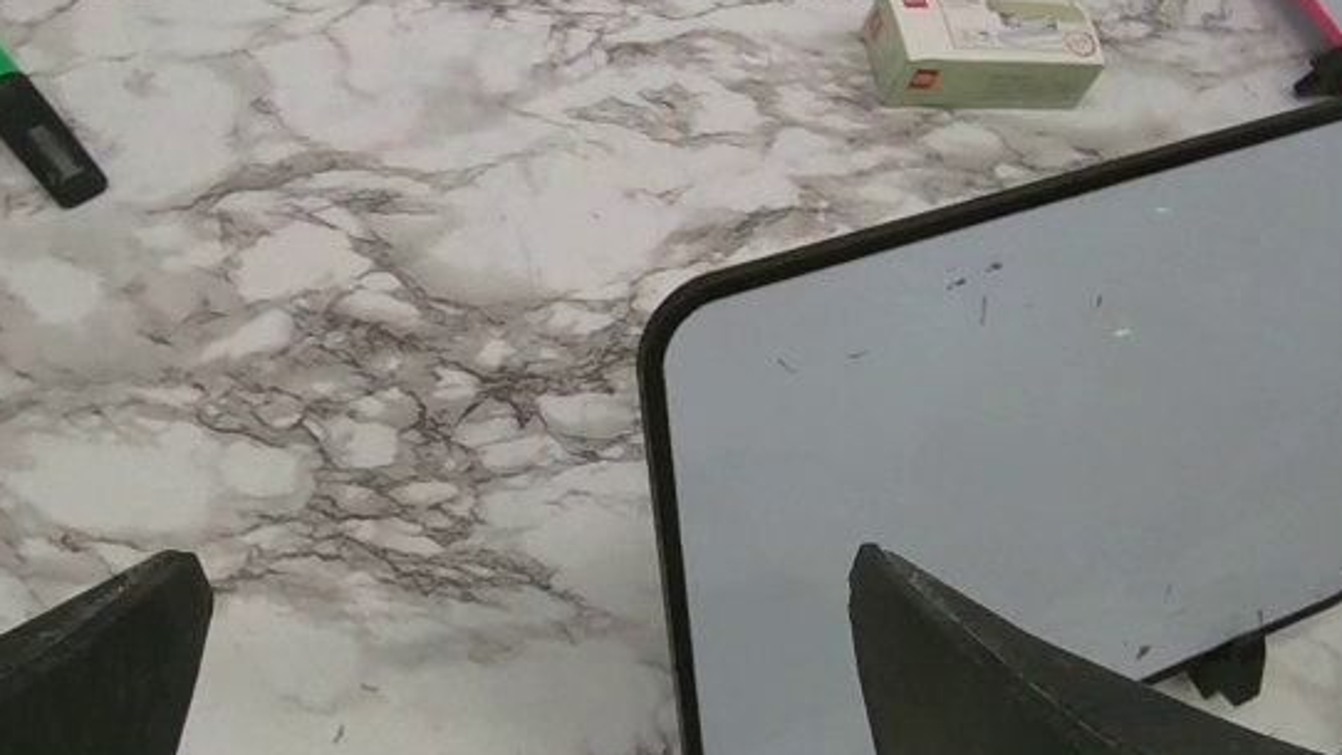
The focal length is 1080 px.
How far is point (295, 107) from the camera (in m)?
0.519
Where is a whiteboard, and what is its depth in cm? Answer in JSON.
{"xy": [1065, 387], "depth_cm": 31.4}
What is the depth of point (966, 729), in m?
0.104
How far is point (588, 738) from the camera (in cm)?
39.4
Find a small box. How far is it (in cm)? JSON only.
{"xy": [964, 48], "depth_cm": 54.2}
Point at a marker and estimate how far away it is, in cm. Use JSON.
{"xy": [1, 92], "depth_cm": 48.2}
